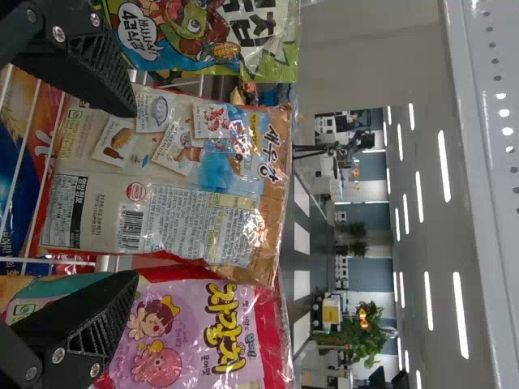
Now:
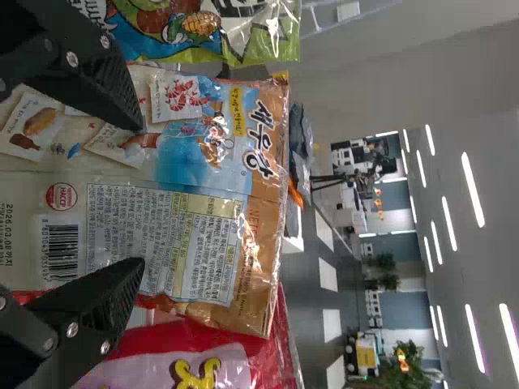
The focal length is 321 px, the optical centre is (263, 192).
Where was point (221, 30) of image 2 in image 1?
[240, 55]
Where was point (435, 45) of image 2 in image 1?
[422, 29]
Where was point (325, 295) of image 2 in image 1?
[298, 257]
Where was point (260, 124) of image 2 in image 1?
[270, 143]
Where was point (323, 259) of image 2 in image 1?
[298, 224]
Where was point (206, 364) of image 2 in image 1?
[228, 285]
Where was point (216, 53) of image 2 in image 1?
[234, 71]
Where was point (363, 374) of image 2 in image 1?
[327, 329]
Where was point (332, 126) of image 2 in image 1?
[318, 97]
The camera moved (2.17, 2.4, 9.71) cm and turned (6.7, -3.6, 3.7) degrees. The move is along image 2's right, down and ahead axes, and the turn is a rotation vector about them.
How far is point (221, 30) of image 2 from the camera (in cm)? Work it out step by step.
Match in image 1: (240, 55)
Lens distortion: small
Corrected for the turn = (240, 55) rotated by (-6.7, 3.6, -3.7) degrees = (254, 99)
Shift in y = 99 − 30 = 69 px
Pixels from centre = 99 − 192 = -93 px
Depth = (focal length × move down − pixels from centre × move ahead) ÷ shift = (321 × 2.4 − (-93) × 9.71) ÷ 69 = (770.4 − (-903.03)) ÷ 69 = 1673.43 ÷ 69 = 24.3 cm
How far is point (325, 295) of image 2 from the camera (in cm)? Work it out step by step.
Match in image 1: (298, 257)
Lens distortion: small
Corrected for the turn = (298, 257) rotated by (-6.7, 3.6, -3.7) degrees = (326, 295)
Shift in x = 326 − 325 = 1 px, too small to triangulate
Depth by eye ≈ 541.0 cm
